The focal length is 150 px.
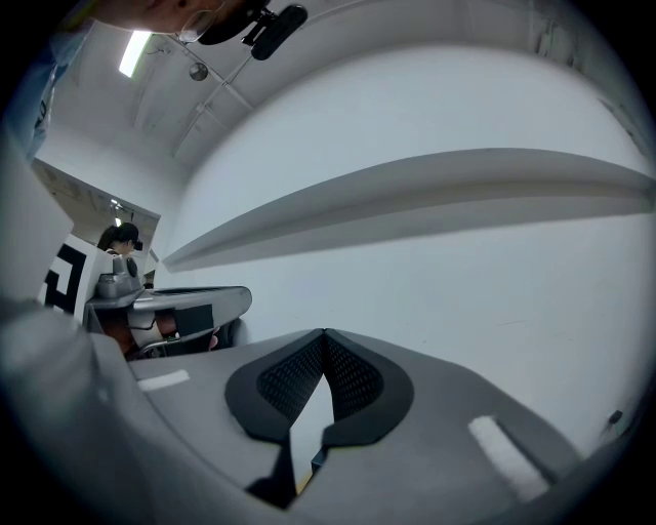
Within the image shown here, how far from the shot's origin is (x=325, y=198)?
1.725ft

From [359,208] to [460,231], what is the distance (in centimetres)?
35.6

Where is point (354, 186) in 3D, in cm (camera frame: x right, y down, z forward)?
(8.2, -23.2, 46.0)

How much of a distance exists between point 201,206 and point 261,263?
2.654 feet

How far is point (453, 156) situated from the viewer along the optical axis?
0.981 feet

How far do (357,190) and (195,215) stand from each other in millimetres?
1274

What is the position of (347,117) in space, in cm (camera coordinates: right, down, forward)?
(7.7, -55.4, 47.7)

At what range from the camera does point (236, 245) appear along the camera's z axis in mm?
881

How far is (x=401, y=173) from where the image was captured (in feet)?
1.294

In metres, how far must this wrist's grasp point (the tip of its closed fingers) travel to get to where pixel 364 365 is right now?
0.046

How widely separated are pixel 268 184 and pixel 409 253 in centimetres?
58.7

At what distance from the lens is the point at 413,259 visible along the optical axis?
439mm

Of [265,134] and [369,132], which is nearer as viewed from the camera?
[369,132]

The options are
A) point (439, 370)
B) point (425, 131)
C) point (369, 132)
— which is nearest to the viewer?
point (439, 370)

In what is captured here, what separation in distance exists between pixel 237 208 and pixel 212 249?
25.21 inches

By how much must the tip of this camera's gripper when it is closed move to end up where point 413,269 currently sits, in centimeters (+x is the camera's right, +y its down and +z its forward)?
(26.4, -2.4, 32.7)

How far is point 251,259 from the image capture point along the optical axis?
0.774 metres

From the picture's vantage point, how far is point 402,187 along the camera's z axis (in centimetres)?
45.2

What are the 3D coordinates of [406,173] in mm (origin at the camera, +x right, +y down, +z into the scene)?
(227, -250, 391)

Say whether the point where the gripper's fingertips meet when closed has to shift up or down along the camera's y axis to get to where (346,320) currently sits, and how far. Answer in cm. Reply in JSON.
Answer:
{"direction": "down", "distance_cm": 14.6}

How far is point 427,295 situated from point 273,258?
2.076 feet

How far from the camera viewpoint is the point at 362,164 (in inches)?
15.45

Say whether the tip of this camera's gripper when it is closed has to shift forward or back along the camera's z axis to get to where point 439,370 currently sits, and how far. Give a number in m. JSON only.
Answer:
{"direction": "back", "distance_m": 0.054}

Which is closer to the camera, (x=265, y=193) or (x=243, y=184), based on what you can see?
(x=265, y=193)

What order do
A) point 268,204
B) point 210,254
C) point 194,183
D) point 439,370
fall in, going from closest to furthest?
1. point 439,370
2. point 268,204
3. point 210,254
4. point 194,183

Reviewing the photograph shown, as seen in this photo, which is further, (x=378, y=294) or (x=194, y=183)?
(x=194, y=183)

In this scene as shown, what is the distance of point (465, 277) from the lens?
35.8 cm
